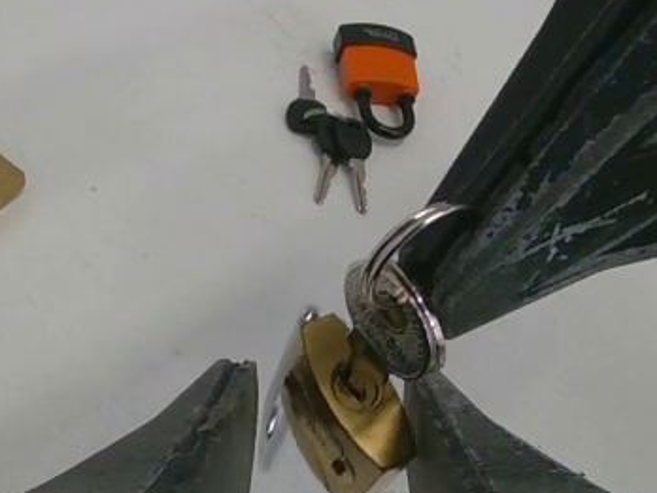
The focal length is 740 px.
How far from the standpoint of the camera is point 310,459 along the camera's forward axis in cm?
13.4

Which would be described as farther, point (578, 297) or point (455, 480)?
point (578, 297)

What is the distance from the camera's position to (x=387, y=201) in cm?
38.2

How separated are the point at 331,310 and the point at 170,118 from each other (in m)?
0.13

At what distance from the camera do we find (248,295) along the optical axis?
0.33m

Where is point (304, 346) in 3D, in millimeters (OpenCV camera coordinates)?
(-4, 18, 128)

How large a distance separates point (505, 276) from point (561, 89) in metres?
0.03

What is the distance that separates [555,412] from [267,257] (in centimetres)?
15.0

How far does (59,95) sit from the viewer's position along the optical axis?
14.32 inches

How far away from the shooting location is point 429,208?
104 mm

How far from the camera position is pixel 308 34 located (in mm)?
443

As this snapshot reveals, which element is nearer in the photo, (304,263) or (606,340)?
(304,263)

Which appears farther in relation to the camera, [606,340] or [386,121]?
[386,121]

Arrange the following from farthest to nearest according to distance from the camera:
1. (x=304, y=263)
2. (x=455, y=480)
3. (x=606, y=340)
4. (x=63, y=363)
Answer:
(x=606, y=340) > (x=304, y=263) > (x=63, y=363) > (x=455, y=480)

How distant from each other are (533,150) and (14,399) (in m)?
0.24

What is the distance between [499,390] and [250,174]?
157 mm

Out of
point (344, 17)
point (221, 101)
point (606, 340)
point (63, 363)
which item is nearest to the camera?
point (63, 363)

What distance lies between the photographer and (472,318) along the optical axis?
107 millimetres

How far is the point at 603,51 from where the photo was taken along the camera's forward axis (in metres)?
0.09

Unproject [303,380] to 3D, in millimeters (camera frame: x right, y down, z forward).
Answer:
(-4, 24, 129)

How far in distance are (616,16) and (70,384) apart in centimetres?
24.6

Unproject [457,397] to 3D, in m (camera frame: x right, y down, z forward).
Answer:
(0.021, 0.025, 0.119)

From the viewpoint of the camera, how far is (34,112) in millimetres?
353
